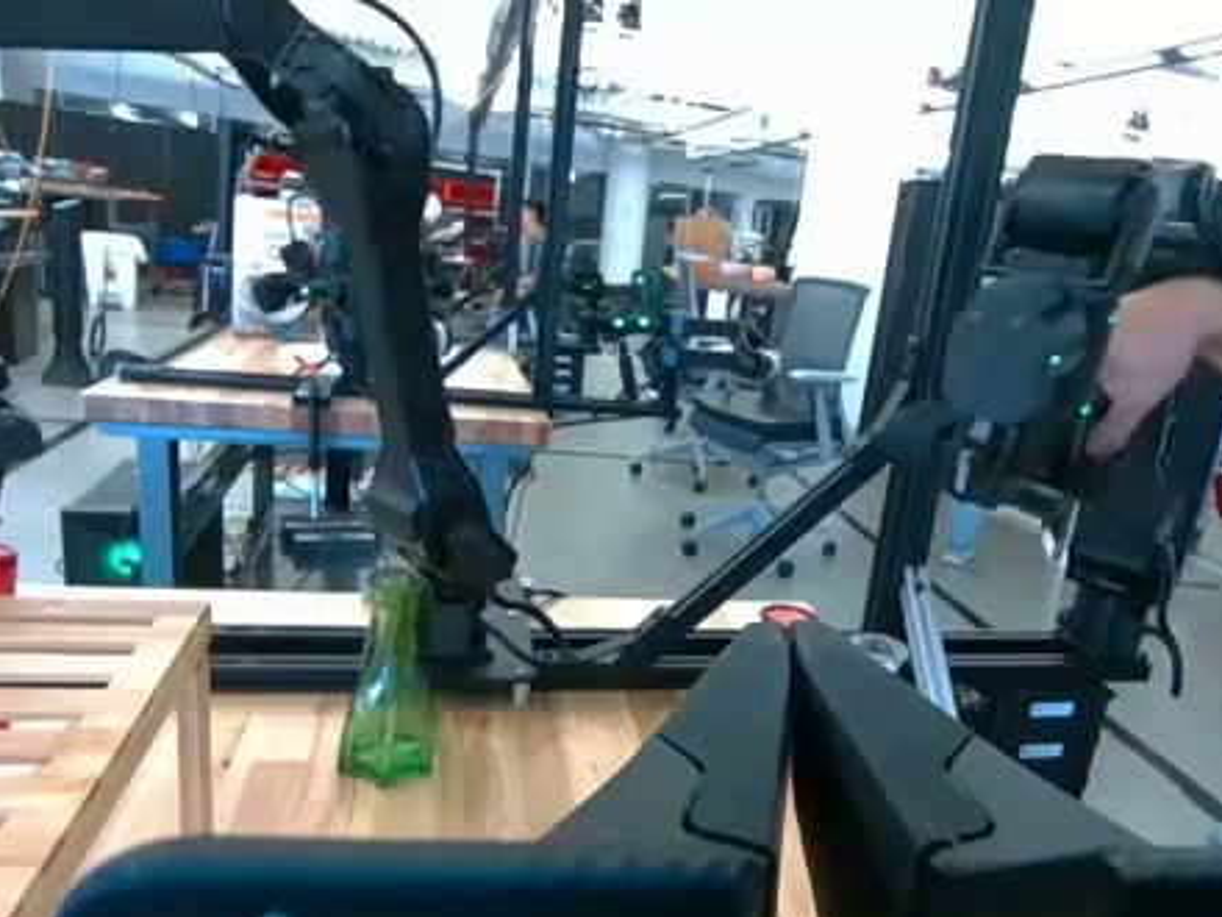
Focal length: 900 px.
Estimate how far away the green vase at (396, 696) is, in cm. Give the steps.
Physical size ≈ 13.8 cm
Edges: (382, 785), (416, 577)
Apparent size = √((416 - 382)² + (785 - 577)²) = 211 px
Depth = focal length × physical size / apparent size = 900 × 13.8 / 211 = 58.9 cm
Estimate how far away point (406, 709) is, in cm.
58.4
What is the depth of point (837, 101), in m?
4.627
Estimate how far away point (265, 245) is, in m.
2.038
